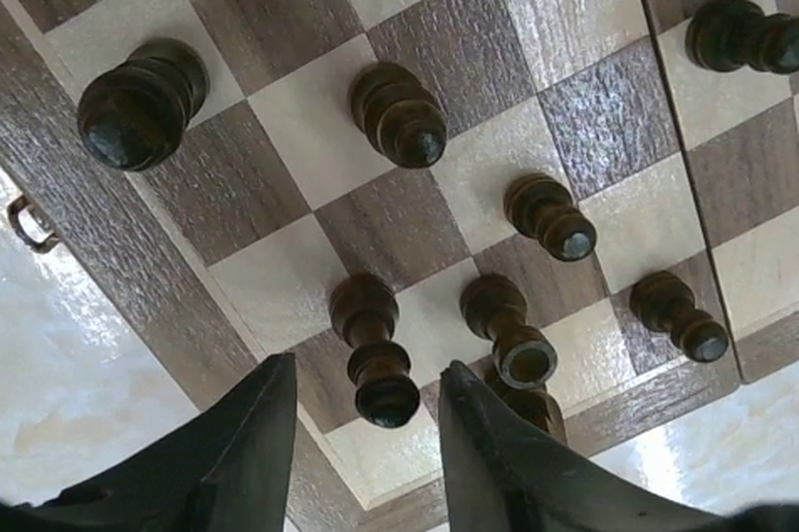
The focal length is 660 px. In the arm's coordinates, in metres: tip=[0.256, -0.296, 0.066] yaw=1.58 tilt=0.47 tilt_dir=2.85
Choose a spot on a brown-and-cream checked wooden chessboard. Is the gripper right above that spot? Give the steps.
Brown-and-cream checked wooden chessboard: pixel (539, 19)
Spot straight below the gripper: (363, 377)
Offset right in the image ≈ 0.044 m
Offset up in the image ≈ 0.075 m
Image right, in the arm's axes = (cos(yaw), sin(yaw)) = (cos(1.58), sin(1.58)) = (-0.009, 1.000)
Image up, in the arm's axes = (-sin(yaw), cos(yaw)) = (-1.000, -0.009)
Move = offset right × image right + offset up × image up = 0.044 × (-0.009, 1.000) + 0.075 × (-1.000, -0.009) = (-0.075, 0.043) m
Target = tip + move = (0.256, -0.296) + (-0.075, 0.043) = (0.181, -0.253) m
Length of the move = √((-0.075)² + 0.043²) = 0.086 m
Lined up (within 0.02 m)? 0.086 ≥ 0.02, so no
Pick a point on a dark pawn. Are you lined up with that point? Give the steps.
Dark pawn: pixel (136, 111)
Spot straight below the gripper: (363, 377)
Offset right in the image ≈ -0.036 m
Offset up in the image ≈ 0.064 m
Image right, in the arm's axes = (cos(yaw), sin(yaw)) = (cos(1.58), sin(1.58)) = (-0.009, 1.000)
Image up, in the arm's axes = (-sin(yaw), cos(yaw)) = (-1.000, -0.009)
Move = offset right × image right + offset up × image up = -0.036 × (-0.009, 1.000) + 0.064 × (-1.000, -0.009) = (-0.064, -0.037) m
Target = tip + move = (0.256, -0.296) + (-0.064, -0.037) = (0.192, -0.333) m
Length of the move = √((-0.064)² + (-0.037)²) = 0.074 m
Lined up (within 0.02 m)? 0.074 ≥ 0.02, so no
